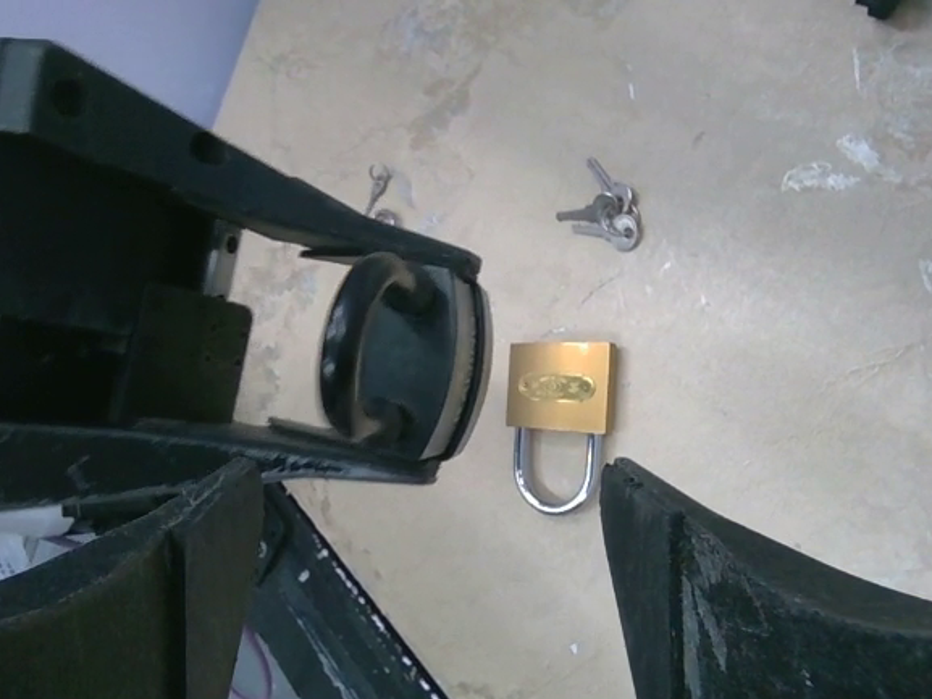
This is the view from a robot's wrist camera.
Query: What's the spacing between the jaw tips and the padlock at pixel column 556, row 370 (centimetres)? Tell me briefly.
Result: My estimate: 26.0 cm.
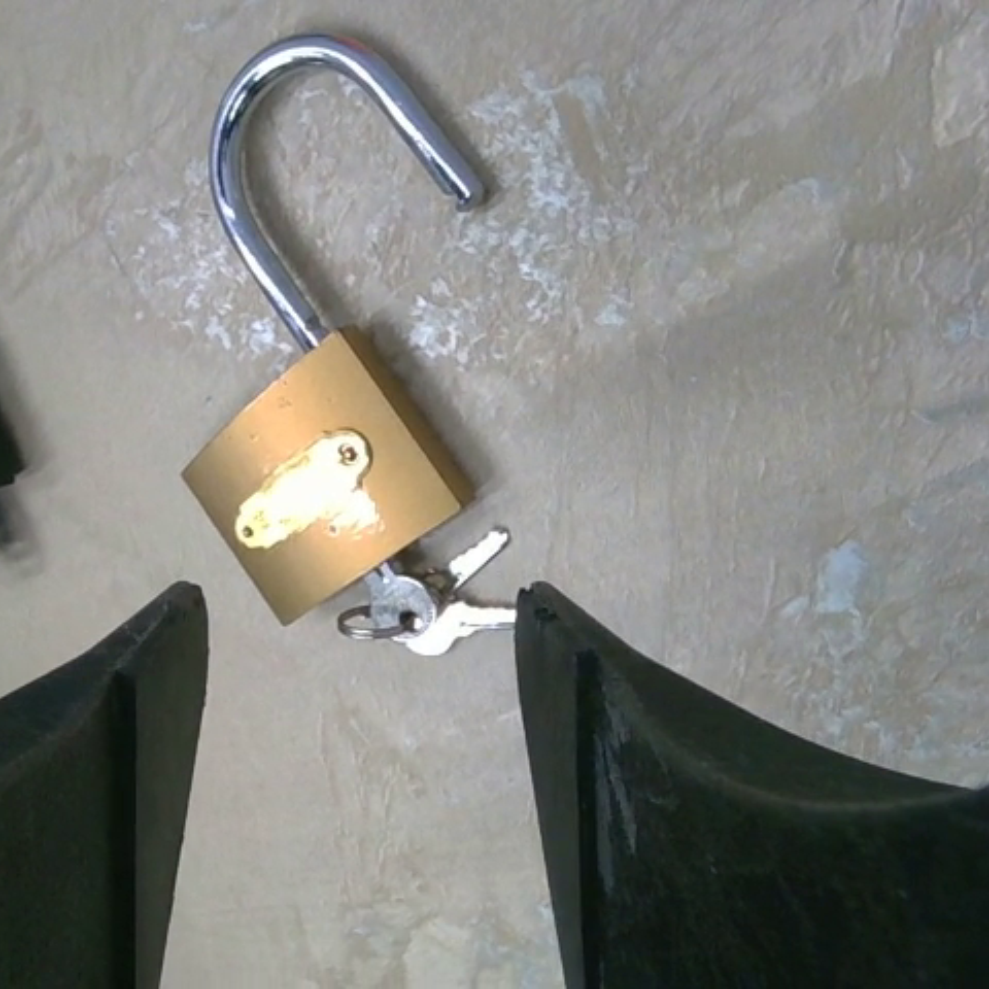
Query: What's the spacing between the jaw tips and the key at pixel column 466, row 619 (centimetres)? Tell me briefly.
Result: My estimate: 7.8 cm.
